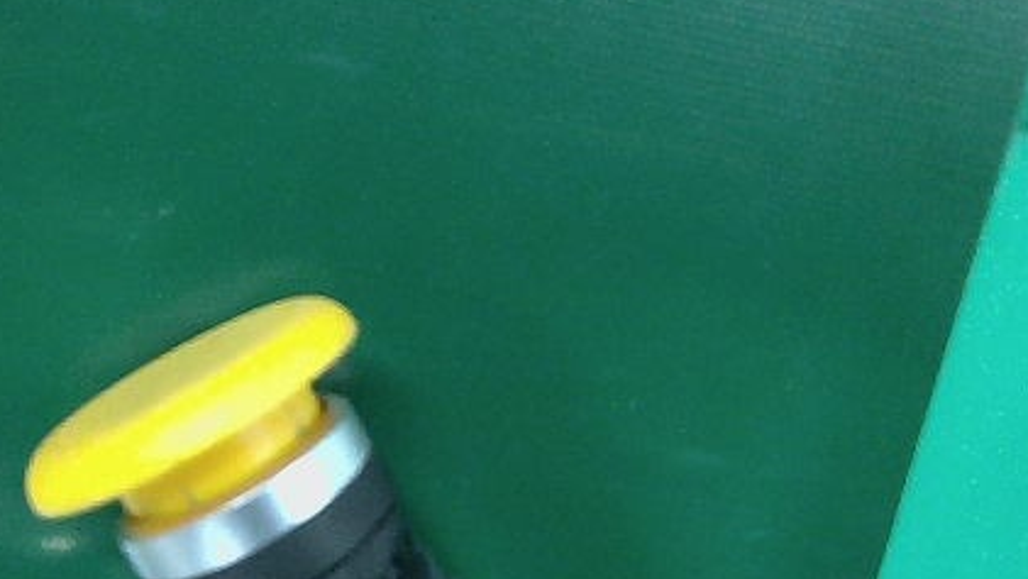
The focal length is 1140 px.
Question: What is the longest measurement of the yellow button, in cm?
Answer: 4.1 cm

